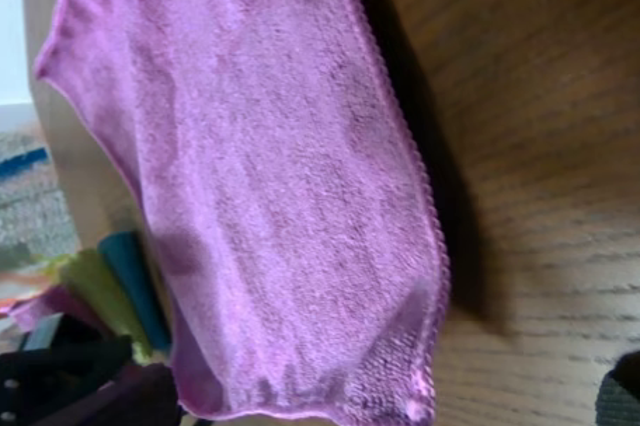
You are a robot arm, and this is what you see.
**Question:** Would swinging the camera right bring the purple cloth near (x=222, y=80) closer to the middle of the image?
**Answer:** No.

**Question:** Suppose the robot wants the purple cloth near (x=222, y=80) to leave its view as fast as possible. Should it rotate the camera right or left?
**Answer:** Right.

